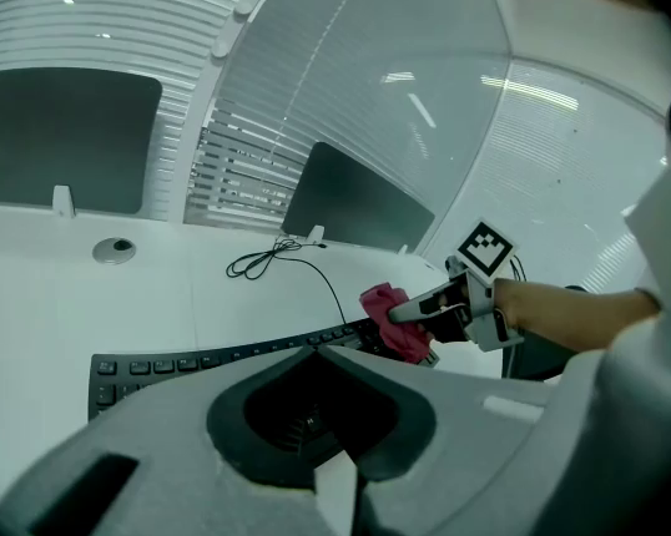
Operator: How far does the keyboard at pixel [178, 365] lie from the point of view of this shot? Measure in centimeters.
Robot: Close to 11.5 cm.
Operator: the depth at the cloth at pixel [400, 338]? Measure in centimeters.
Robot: I'd say 27.1 cm.
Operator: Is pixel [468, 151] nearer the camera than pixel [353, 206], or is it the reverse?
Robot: Pixel [353, 206] is closer.
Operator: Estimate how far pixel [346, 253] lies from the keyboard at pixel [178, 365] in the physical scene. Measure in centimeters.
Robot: They're about 51.4 cm apart.
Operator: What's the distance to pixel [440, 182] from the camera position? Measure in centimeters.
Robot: Around 83.4 cm.
